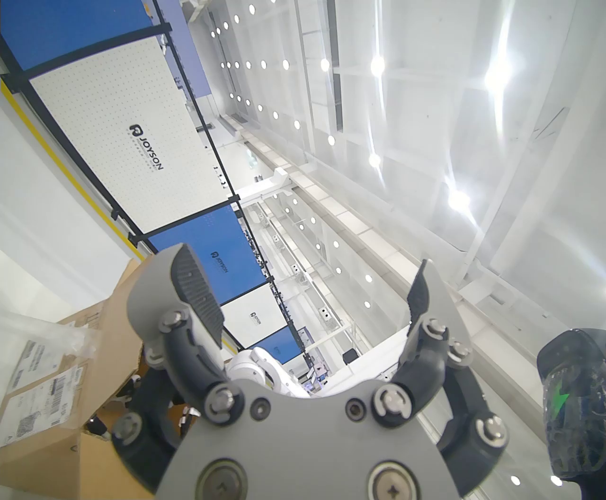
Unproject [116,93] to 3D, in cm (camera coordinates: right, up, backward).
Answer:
(-150.2, 122.5, -163.6)

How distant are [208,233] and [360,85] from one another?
7.949 m

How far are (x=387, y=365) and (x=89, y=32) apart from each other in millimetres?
8824

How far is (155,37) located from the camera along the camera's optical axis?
1555mm

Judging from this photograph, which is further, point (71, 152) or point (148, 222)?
point (148, 222)

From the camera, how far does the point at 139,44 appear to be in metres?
1.532

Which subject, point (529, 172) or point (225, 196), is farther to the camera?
point (529, 172)

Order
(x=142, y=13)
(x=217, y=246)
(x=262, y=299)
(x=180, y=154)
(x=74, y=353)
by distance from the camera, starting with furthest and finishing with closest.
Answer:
1. (x=262, y=299)
2. (x=217, y=246)
3. (x=180, y=154)
4. (x=142, y=13)
5. (x=74, y=353)

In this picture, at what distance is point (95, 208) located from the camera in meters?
1.877

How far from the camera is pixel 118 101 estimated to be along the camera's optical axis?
5.485 feet

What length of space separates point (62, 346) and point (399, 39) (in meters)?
8.304

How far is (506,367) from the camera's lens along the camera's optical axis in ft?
18.896

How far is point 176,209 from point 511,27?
6.434 meters

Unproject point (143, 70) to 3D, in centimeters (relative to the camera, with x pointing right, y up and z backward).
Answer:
(-128.5, 139.1, -163.3)

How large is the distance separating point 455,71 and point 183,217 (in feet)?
21.612

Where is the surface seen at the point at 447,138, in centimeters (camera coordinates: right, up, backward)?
(371.5, 301.3, -592.5)

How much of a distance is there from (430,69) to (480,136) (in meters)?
2.109

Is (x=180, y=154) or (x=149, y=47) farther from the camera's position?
(x=180, y=154)

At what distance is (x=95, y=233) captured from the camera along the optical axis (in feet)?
5.752

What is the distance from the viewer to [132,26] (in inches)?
57.33

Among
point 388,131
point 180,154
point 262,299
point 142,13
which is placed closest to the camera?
point 142,13

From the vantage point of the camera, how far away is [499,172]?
521.4 centimetres

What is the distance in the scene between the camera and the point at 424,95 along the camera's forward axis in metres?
5.880
